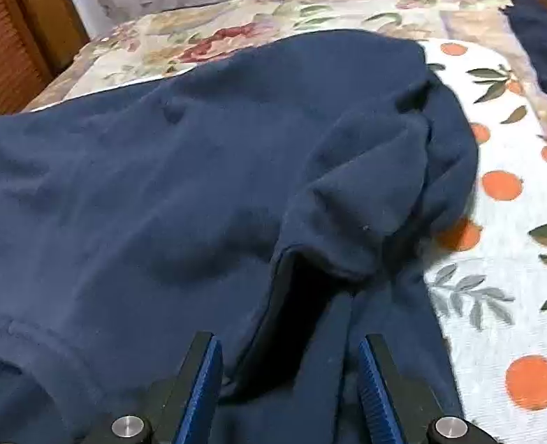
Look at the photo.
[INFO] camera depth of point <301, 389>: 126 millimeters
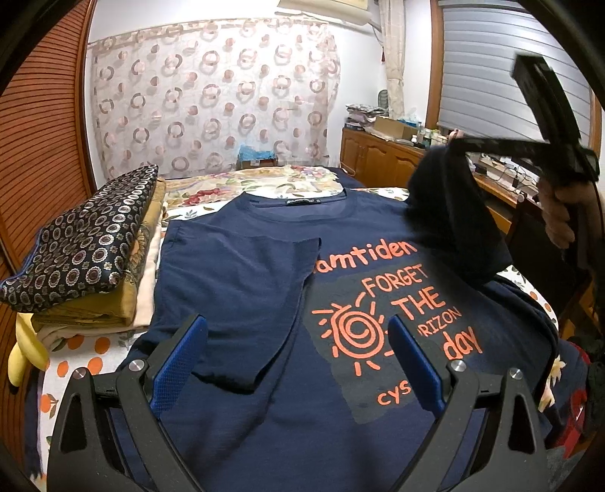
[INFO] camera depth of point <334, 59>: 1588 millimeters
